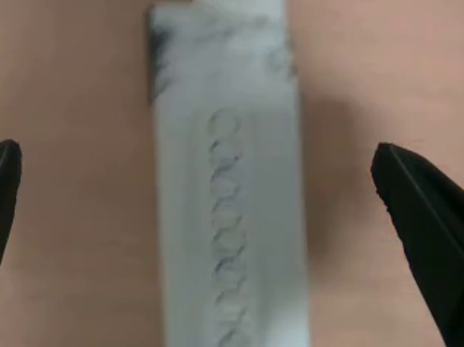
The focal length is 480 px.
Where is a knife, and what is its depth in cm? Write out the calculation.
Pixel: (233, 242)
Endpoints: (157, 169), (301, 160)
Size in pixels = √((301 − 157)² + (169 − 160)²) = 144 px
Real size ≈ 5.2 cm
Distance = focal length × real size ÷ size in pixels = 480 × 5.2 ÷ 144 = 17.3 cm
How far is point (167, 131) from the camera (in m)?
0.168
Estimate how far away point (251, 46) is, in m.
0.170
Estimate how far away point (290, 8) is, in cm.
18.7
